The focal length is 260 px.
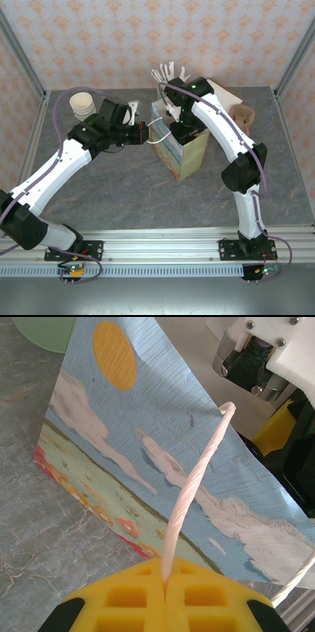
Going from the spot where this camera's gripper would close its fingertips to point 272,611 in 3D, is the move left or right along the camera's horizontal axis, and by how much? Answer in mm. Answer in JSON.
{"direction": "right", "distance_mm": 24}

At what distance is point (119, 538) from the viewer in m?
0.35

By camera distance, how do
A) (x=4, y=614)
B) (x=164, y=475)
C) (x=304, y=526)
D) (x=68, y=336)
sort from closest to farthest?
1. (x=304, y=526)
2. (x=164, y=475)
3. (x=4, y=614)
4. (x=68, y=336)

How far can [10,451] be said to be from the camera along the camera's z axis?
0.31 meters

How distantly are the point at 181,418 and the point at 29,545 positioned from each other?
267mm

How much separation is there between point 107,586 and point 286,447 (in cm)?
11.3

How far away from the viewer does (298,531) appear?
0.12 meters

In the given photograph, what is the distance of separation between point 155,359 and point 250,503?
0.07 meters

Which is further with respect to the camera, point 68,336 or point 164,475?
point 68,336

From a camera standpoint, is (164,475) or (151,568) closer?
(151,568)

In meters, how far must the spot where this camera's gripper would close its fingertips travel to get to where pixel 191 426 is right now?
0.06

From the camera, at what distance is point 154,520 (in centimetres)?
20.7

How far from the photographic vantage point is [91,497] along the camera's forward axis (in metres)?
0.28

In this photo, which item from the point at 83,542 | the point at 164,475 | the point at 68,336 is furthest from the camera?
the point at 68,336

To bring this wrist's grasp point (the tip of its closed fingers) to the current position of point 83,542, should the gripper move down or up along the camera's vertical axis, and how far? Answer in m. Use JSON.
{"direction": "down", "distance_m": 0.050}

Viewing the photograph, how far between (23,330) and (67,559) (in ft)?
1.00

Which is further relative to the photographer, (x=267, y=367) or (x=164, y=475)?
(x=164, y=475)

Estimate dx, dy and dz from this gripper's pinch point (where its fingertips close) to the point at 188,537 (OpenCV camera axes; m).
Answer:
(0.019, 0.010, 0.090)

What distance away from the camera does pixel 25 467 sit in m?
0.31

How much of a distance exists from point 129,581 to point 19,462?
0.29 m

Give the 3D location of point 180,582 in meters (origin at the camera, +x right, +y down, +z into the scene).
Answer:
(0.006, 0.030, 0.072)

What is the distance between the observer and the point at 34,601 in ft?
0.93

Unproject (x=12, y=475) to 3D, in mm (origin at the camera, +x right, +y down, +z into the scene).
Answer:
(-170, 1, 304)

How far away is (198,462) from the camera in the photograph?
0.08 meters

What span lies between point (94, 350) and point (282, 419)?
141mm

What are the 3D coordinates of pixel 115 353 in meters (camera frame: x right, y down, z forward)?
(-0.017, -0.050, 0.107)

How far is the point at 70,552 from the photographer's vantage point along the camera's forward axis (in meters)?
0.31
